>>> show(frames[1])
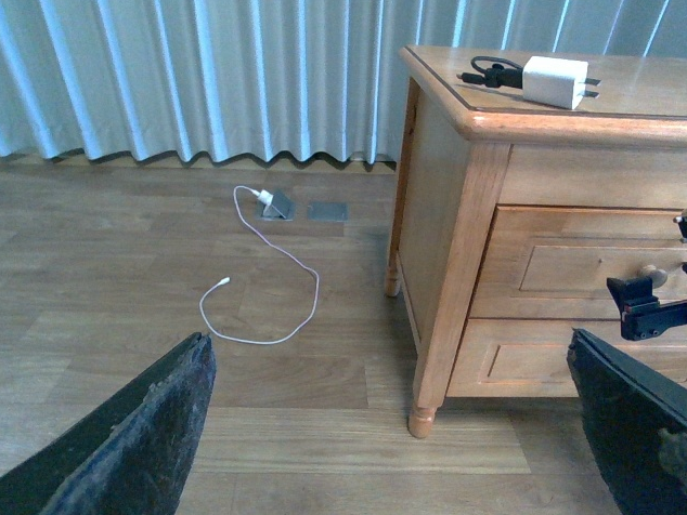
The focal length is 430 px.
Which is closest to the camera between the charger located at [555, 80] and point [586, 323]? the charger located at [555, 80]
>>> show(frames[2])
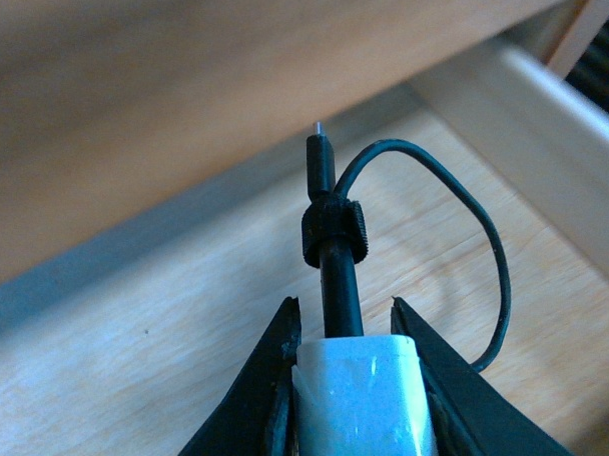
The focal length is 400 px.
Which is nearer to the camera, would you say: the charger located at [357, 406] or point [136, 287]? the charger located at [357, 406]
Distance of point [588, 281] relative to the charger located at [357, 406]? 26.1 cm
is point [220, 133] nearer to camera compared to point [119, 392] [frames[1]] nope
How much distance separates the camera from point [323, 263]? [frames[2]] 10.0 cm
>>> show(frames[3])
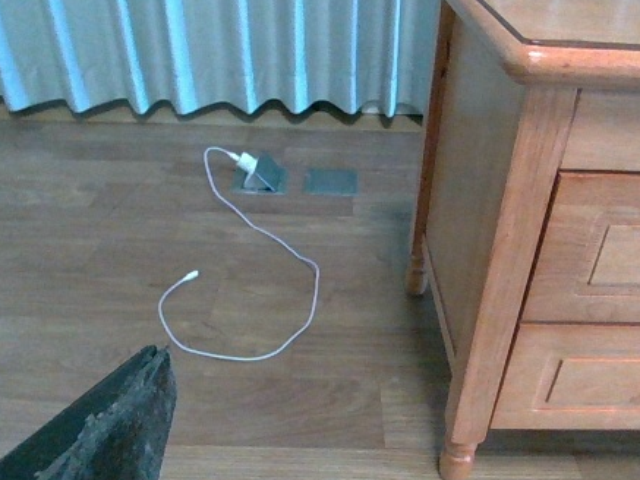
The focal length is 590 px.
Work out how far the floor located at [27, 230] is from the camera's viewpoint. 115.8 cm
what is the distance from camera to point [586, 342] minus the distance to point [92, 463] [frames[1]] 3.3 cm
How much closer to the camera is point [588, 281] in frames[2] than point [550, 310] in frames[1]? 25.6 cm
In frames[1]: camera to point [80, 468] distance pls 6.0 cm
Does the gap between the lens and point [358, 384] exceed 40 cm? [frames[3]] yep
